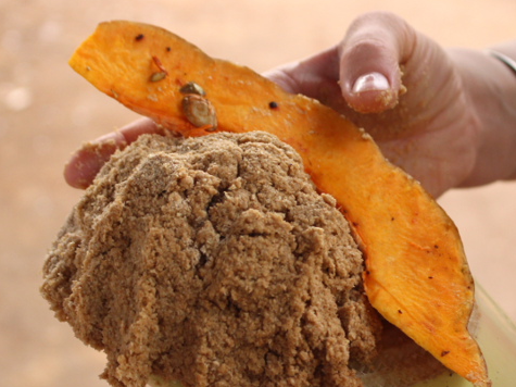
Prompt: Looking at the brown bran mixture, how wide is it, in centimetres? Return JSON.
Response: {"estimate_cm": 11.3}

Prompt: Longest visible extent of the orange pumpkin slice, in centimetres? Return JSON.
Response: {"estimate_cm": 19.3}

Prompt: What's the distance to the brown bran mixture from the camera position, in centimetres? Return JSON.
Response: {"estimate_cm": 35.7}

